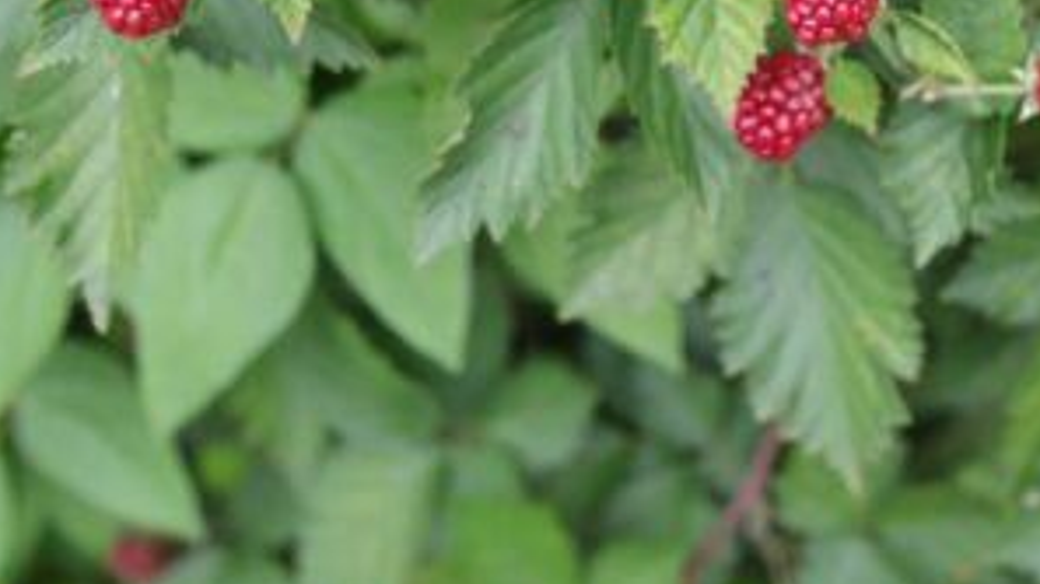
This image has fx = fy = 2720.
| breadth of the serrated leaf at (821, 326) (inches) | 1.1 |
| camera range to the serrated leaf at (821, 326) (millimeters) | 380 |
